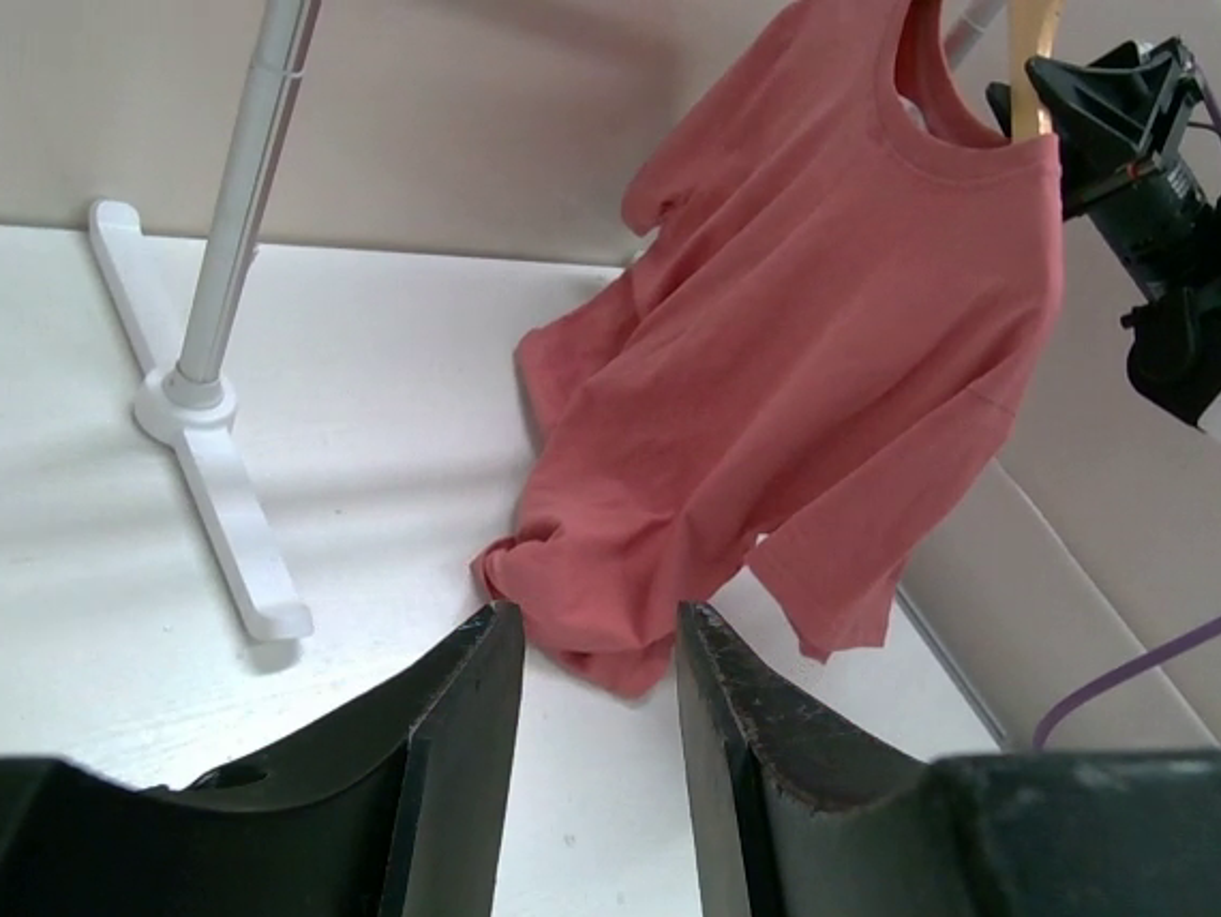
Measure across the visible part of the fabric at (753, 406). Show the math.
Actual span ≈ 45.5 cm
Edge pixels: (589, 678), (951, 81)
Span in the image = √((951 − 589)² + (678 − 81)²) = 698 px
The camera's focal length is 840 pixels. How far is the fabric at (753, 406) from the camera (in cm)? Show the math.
Depth = focal length × actual span ÷ span in the image = 840 × 45.5 ÷ 698 = 54.8 cm
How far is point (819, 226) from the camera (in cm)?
55.3
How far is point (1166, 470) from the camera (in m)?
0.72
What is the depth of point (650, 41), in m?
0.74
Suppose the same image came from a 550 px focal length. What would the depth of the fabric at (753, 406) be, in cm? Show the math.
Depth = focal length × actual span ÷ span in the image = 550 × 45.5 ÷ 698 = 35.9 cm
